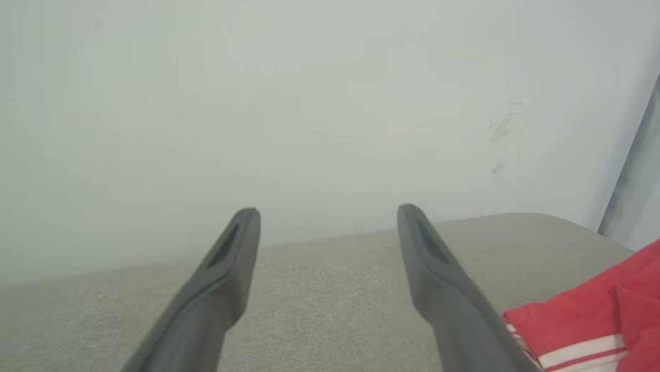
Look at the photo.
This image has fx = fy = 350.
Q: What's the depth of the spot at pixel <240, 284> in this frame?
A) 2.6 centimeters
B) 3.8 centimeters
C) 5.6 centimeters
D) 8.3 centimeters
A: D
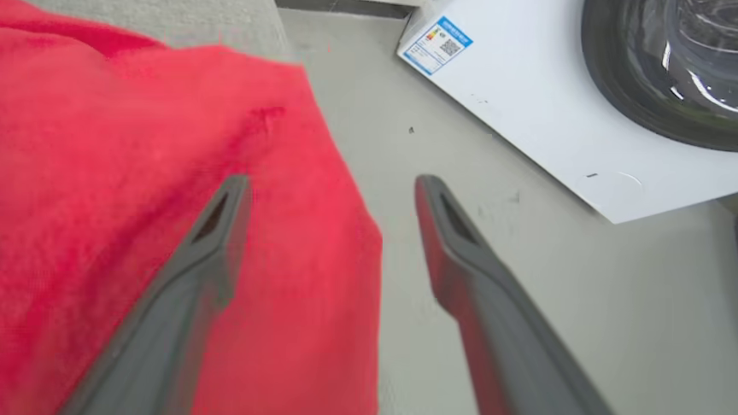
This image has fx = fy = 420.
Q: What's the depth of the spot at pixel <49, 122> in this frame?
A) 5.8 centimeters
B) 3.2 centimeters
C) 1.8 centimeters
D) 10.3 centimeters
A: D
